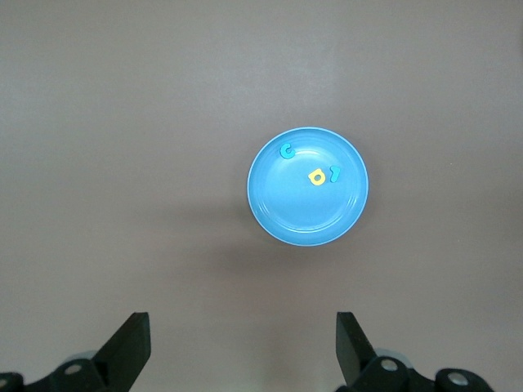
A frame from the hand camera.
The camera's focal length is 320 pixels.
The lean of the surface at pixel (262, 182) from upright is 67°.
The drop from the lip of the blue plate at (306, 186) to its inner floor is 18 millimeters.
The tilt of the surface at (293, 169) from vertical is 89°.
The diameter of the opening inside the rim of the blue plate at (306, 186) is 185 millimeters.
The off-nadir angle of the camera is 11°.
